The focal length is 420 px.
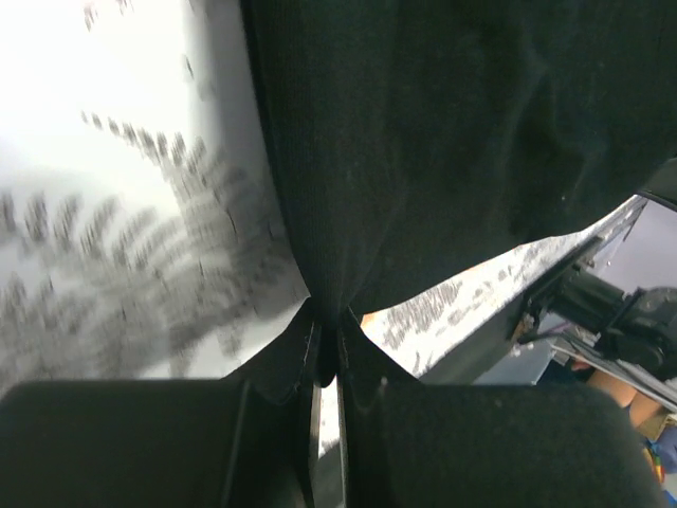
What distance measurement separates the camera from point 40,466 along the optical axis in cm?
3.0

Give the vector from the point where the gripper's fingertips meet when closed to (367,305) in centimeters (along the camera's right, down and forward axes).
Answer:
(1.8, 0.3, 3.5)

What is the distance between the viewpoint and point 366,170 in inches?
5.73

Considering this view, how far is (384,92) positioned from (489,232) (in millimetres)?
135

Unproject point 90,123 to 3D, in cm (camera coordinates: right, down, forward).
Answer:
(-5.0, -2.8, 8.6)

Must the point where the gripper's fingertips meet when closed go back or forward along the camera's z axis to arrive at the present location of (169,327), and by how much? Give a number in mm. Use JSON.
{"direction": "back", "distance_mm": 20}

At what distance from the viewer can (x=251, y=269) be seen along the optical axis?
0.141m

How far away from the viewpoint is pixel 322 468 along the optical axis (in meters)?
0.283

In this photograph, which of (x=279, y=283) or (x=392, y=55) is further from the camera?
(x=279, y=283)

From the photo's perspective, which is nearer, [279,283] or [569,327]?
[279,283]

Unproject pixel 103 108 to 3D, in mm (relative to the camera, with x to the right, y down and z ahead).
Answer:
(-48, -31, 86)

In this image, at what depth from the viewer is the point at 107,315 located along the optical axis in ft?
0.367

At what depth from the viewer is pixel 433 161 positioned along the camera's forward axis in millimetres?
178

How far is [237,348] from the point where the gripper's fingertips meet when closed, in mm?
38

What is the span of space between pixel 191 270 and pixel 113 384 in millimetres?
93

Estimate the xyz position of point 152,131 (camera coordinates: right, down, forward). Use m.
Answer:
(-0.041, -0.029, 0.096)

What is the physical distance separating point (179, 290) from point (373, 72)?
8.9 centimetres

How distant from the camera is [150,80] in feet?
0.294

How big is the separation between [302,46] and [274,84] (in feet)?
0.038

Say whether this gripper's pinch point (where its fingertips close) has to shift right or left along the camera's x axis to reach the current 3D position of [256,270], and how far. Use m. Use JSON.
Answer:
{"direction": "left", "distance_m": 0.024}

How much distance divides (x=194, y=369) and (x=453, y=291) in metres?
0.188

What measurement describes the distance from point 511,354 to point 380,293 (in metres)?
0.430

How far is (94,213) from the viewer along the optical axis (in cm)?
9.6

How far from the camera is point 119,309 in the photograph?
0.372ft

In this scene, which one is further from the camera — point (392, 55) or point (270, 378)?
point (392, 55)

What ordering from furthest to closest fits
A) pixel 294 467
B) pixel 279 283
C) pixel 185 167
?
1. pixel 279 283
2. pixel 185 167
3. pixel 294 467

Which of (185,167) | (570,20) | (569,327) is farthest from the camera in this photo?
(569,327)
